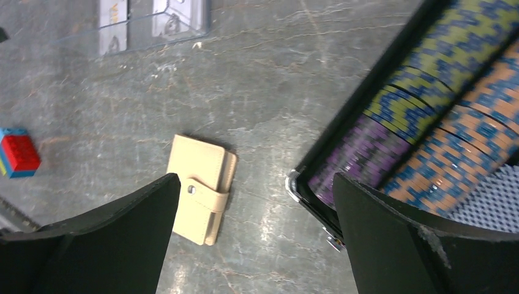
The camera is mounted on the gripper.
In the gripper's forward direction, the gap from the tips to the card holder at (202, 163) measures eight centimetres.
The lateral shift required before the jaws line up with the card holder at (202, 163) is six centimetres left.
